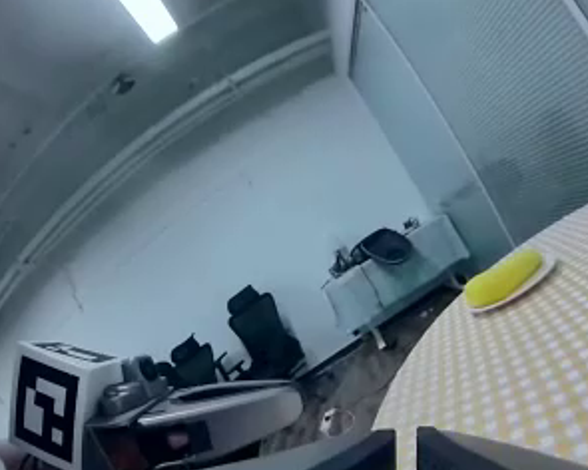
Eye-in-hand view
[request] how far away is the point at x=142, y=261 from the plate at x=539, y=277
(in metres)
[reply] Somewhere around 3.51 m.
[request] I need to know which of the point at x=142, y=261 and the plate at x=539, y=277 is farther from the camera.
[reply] The point at x=142, y=261 is the farther one.
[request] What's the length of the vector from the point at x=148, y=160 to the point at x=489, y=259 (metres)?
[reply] Around 3.09 m.
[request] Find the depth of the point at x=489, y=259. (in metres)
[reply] Maybe 1.88 m.
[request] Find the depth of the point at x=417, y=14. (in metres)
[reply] It's about 1.33 m away.
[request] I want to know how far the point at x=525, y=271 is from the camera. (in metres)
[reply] I'd estimate 0.35 m.
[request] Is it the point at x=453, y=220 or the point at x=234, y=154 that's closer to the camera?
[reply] That's the point at x=453, y=220.
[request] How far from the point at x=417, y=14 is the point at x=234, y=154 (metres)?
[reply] It's about 2.14 m.
